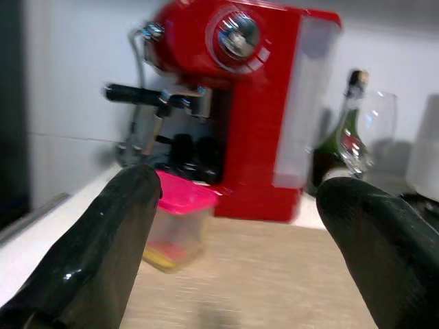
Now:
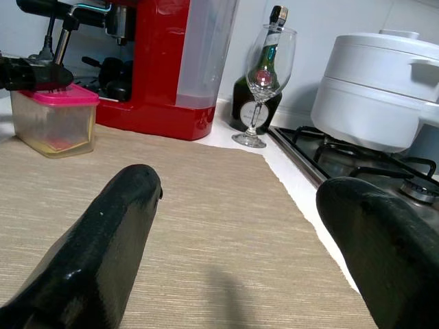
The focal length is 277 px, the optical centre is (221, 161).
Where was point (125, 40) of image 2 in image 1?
[208, 119]
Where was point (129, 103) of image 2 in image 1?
[221, 186]
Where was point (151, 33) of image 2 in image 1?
[248, 114]
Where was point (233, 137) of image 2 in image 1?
hidden
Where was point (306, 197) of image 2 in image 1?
out of view
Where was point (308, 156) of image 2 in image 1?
hidden
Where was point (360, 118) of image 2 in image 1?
out of view
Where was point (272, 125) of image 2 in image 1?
hidden
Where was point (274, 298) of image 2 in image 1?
out of view
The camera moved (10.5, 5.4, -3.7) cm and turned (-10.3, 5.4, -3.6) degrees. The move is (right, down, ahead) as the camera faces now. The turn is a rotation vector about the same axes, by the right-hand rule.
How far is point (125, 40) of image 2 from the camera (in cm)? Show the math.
Match in image 1: (208, 119)
Lens distortion: small
With the camera's turn undone = (208, 119) rotated by (10.3, -5.4, 3.6) degrees = (185, 64)
Parallax in x = 185 − 125 = 60 px
Pixels from centre = 185 − 221 = -36 px
Depth = (focal length × move right − pixels from centre × move ahead) / parallax = (277 × 10.5 − (-36) × (-3.7)) / 60 = (2908.5 − 133.2) / 60 = 2775.3 / 60 = 46.3 cm
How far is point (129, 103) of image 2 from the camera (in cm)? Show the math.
Match in image 1: (221, 186)
Lens distortion: small
With the camera's turn undone = (221, 186) rotated by (10.3, -5.4, 3.6) degrees = (195, 135)
Parallax in x = 195 − 129 = 66 px
Pixels from centre = 195 − 221 = -26 px
Depth = (focal length × move right − pixels from centre × move ahead) / parallax = (277 × 10.5 − (-26) × (-3.7)) / 66 = (2908.5 − 96.2) / 66 = 2812.3 / 66 = 42.6 cm
